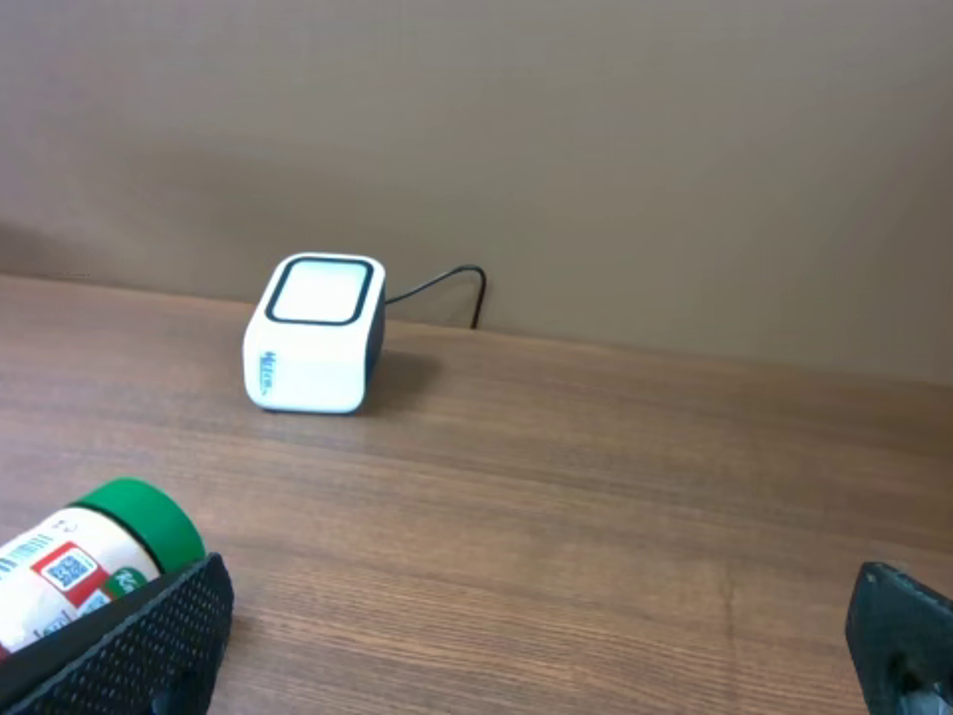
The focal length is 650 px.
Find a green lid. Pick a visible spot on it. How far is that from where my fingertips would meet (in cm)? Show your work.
Where the fingertips would meet: pixel (538, 592), depth ≈ 9.5 cm
Green lid: pixel (130, 499), depth ≈ 28.7 cm
Forward = object depth - fingertip depth = 28.7 - 9.5 = 19.2 cm
Right of the fingertips ≈ -18.4 cm
Down from the fingertips ≈ 3.0 cm
Total distance = sqrt(forward^2 + right^2 + down^2) = sqrt(19.2^2 + (-18.4)^2 + 3.0^2) = 26.8 cm
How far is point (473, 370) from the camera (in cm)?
56.6
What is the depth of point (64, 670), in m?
0.063
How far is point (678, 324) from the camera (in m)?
0.620
